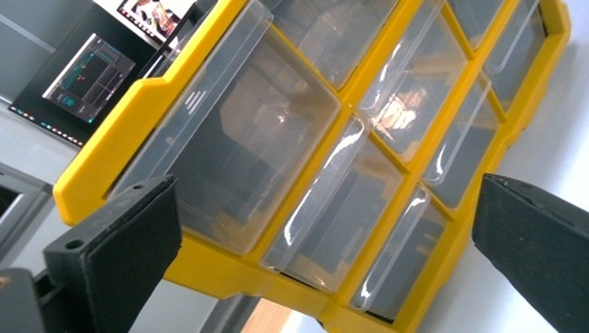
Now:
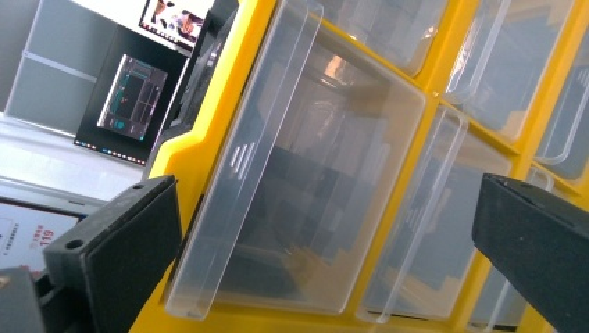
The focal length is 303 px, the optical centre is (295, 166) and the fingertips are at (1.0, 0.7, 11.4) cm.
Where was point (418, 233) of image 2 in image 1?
[315, 221]
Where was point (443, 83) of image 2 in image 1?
[357, 100]
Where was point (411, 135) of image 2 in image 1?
[326, 131]
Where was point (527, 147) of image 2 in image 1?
[415, 168]
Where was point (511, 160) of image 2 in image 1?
[404, 176]
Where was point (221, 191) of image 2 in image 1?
[174, 120]
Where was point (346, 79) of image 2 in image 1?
[292, 87]
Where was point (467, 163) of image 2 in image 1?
[373, 173]
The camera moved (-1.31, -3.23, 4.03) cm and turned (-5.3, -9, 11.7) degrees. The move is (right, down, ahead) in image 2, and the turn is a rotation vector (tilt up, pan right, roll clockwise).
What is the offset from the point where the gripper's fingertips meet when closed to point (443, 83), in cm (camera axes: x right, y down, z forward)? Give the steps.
Match in image 1: (357, 100)
Lens distortion: small
Without the rotation = (357, 100) rotated by (5.3, 9, -11.7) degrees = (392, 49)
Parallax in x = 392 - 443 = -51 px
Pixels from centre = 392 - 295 = 97 px
Depth = (focal length * move right - pixels from centre * move ahead) / parallax = (303 * (-1.31) - 97 * 4.03) / (-51) = (-396.93 - 390.91) / (-51) = -787.84 / (-51) = 15.4 cm
Right of the camera = (x - centre x) * depth / focal length = (443 - 295) * 15.4 / 303 = 7.5 cm
Down from the camera = (y - centre y) * depth / focal length = (83 - 166) * 15.4 / 303 = -4.2 cm
Offset = (right, down, depth) - fingertips = (7.5, -4.2, 15.4) - (1.0, 0.7, 11.4) = (6.5, -4.9, 4.0) cm
Between the fingers? no
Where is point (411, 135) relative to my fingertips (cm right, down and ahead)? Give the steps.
Match in image 1: (326, 131)
Lens distortion: small
Without the rotation = (326, 131) rotated by (5.3, 9, -11.7) degrees = (365, 90)
Parallax in x = 365 - 411 = -46 px
Pixels from centre = 365 - 295 = 70 px
Depth = (focal length * move right - pixels from centre * move ahead) / parallax = (303 * (-1.31) - 70 * 4.03) / (-46) = (-396.93 - 282.1) / (-46) = -679.03 / (-46) = 14.8 cm
Right of the camera = (x - centre x) * depth / focal length = (411 - 295) * 14.8 / 303 = 5.7 cm
Down from the camera = (y - centre y) * depth / focal length = (135 - 166) * 14.8 / 303 = -1.5 cm
Offset = (right, down, depth) - fingertips = (5.7, -1.5, 14.8) - (1.0, 0.7, 11.4) = (4.7, -2.2, 3.4) cm
Between the fingers? no
